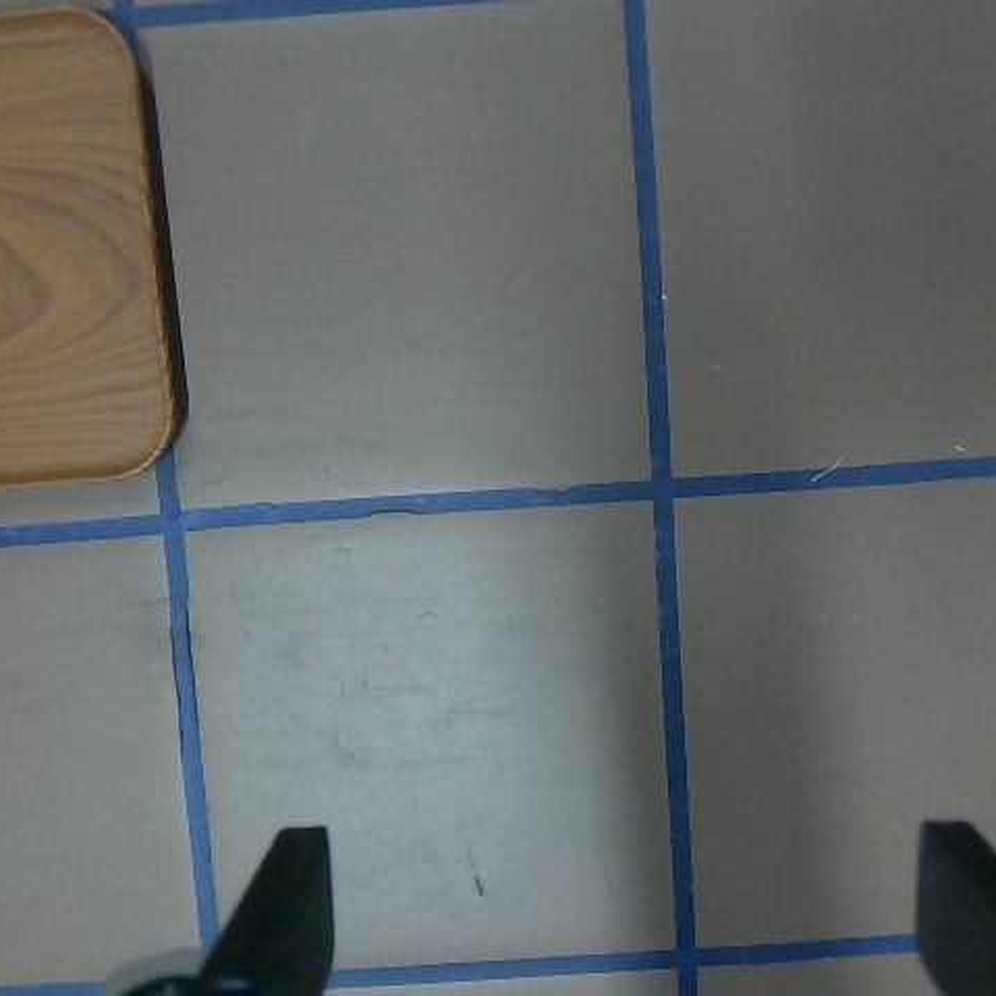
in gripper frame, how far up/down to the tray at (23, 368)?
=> You'd move 89 mm up.
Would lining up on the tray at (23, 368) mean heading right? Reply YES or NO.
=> NO
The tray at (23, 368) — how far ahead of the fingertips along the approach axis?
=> Looks like 316 mm.
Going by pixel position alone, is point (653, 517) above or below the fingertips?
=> Point (653, 517) appears above the fingertips in the photo.
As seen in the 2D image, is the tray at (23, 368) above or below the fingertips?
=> The tray at (23, 368) appears above the fingertips in the 2D image.
